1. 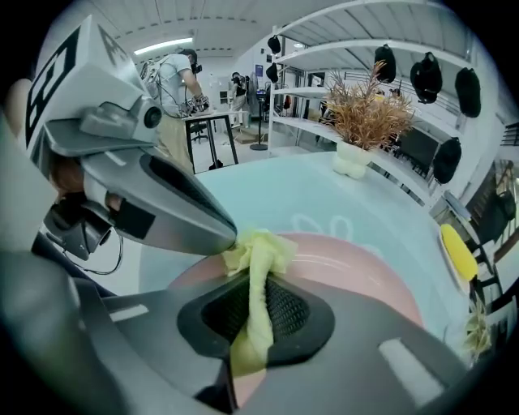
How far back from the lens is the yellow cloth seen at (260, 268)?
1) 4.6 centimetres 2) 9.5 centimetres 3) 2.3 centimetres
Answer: 2) 9.5 centimetres
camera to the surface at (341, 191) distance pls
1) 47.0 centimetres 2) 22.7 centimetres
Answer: 2) 22.7 centimetres
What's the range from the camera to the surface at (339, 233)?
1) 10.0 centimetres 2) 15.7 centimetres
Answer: 2) 15.7 centimetres
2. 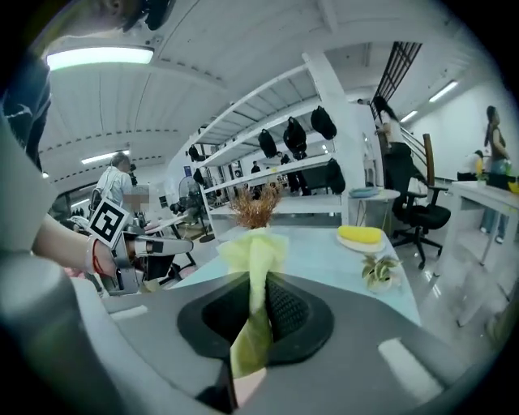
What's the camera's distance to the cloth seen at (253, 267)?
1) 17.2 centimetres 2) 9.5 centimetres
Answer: 2) 9.5 centimetres
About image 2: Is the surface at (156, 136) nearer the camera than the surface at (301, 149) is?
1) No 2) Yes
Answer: 1) No
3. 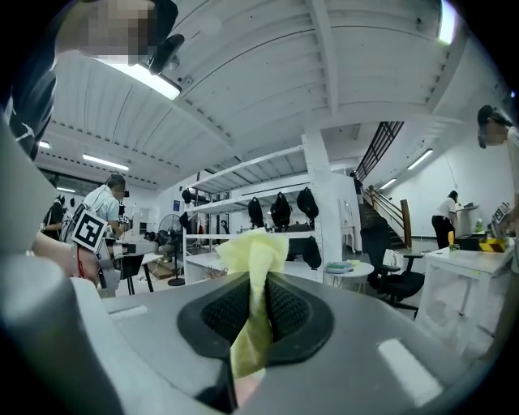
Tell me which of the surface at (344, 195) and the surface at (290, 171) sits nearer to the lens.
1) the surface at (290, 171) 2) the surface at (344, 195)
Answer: 1) the surface at (290, 171)
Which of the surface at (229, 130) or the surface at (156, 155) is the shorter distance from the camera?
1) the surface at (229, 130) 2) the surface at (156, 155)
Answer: 1) the surface at (229, 130)
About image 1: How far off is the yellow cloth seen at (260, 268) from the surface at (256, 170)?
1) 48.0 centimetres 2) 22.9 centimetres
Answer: 2) 22.9 centimetres
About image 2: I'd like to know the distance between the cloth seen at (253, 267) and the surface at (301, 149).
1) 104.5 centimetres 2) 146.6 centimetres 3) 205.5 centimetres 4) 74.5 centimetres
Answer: 1) 104.5 centimetres
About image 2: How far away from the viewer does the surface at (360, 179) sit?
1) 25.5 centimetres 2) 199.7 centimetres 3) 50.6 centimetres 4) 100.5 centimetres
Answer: 4) 100.5 centimetres
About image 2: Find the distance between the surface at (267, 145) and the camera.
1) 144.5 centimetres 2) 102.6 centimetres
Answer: 2) 102.6 centimetres
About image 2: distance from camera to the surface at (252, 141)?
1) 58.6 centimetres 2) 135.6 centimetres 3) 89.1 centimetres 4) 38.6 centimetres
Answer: 2) 135.6 centimetres
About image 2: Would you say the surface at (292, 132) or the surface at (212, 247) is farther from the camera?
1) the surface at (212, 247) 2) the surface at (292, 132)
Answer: 1) the surface at (212, 247)
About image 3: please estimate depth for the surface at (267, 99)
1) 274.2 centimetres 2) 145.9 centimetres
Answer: 2) 145.9 centimetres
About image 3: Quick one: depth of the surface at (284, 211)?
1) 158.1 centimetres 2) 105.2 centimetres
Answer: 2) 105.2 centimetres
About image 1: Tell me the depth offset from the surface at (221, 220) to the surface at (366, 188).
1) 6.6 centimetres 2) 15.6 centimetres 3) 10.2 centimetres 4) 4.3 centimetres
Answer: 2) 15.6 centimetres
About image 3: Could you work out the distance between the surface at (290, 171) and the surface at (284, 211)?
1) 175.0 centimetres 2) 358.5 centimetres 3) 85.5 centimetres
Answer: 3) 85.5 centimetres
